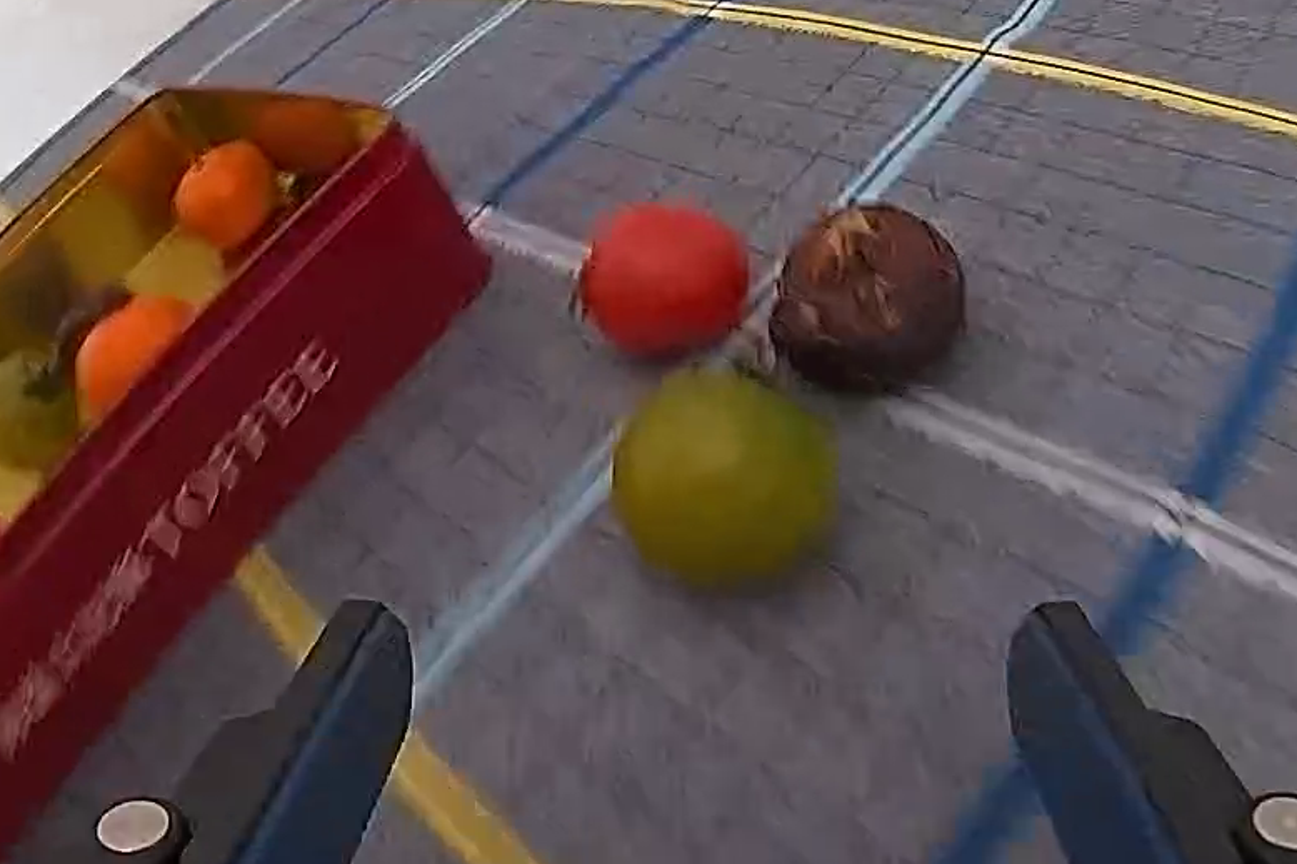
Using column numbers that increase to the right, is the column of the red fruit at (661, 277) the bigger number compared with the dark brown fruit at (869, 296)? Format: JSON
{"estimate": "no"}
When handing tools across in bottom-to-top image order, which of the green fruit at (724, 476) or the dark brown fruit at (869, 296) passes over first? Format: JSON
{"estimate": "the green fruit"}
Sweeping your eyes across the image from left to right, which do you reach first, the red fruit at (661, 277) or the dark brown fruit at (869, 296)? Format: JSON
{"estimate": "the red fruit"}
